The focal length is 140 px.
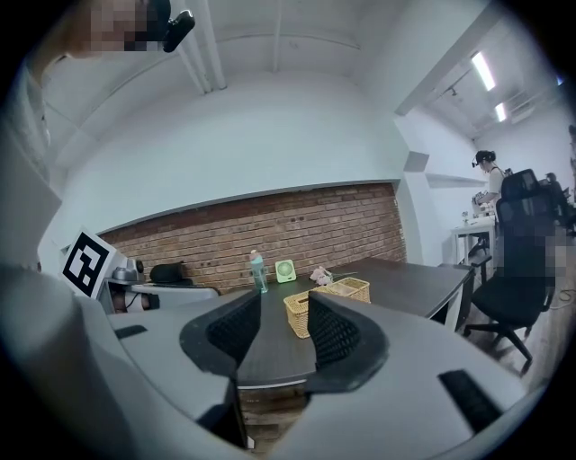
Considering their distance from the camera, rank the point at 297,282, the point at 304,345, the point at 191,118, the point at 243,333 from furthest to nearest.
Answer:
the point at 191,118 → the point at 297,282 → the point at 304,345 → the point at 243,333

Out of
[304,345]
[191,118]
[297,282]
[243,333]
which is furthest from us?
[191,118]

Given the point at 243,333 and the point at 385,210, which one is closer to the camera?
the point at 243,333

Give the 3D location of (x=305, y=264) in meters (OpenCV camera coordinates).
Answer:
(0.158, 0.307, 1.055)

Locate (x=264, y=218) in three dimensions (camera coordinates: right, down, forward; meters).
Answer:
(-0.172, -0.060, 1.067)

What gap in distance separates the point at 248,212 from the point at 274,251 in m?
0.37

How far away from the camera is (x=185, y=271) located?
3.171ft

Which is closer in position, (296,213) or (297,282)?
(297,282)

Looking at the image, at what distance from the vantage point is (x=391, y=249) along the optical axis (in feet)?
3.74

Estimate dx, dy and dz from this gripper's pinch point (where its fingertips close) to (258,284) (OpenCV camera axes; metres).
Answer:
(-0.163, 0.313, 0.700)

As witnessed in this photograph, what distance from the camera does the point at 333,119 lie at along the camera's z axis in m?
1.08

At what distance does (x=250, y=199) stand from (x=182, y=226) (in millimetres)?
645

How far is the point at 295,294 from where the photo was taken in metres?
0.70

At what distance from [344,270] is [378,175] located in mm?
900

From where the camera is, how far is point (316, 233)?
1.09m

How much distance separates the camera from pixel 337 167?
1.02 meters

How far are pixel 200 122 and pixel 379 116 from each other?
183.0 centimetres

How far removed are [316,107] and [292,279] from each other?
160.6 cm

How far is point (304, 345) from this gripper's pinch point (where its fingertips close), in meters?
0.37

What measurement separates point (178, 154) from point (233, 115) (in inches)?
23.74

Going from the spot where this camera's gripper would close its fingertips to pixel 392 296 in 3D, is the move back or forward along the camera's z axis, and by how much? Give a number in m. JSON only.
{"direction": "forward", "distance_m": 0.322}

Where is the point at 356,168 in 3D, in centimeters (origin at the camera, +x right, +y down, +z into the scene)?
(61.1, -49.9, 104.0)

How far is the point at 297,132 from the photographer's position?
1.03 meters

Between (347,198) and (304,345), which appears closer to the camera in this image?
(304,345)

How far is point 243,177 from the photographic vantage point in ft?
3.10

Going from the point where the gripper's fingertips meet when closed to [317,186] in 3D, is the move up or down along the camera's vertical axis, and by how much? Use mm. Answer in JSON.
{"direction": "up", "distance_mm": 371}

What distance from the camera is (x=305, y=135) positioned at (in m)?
1.03
